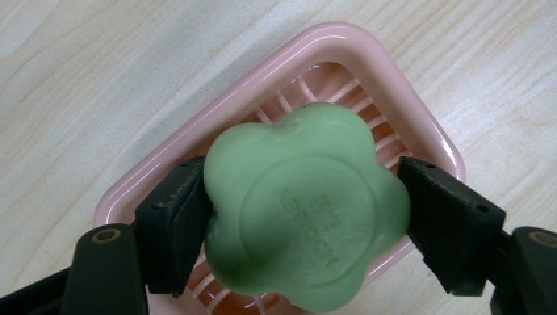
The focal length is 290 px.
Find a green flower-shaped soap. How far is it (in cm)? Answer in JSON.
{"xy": [311, 204], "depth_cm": 7.2}
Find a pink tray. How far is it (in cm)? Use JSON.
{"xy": [333, 67], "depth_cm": 11.6}
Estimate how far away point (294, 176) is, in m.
0.072
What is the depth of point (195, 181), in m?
0.080
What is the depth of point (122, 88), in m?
0.127
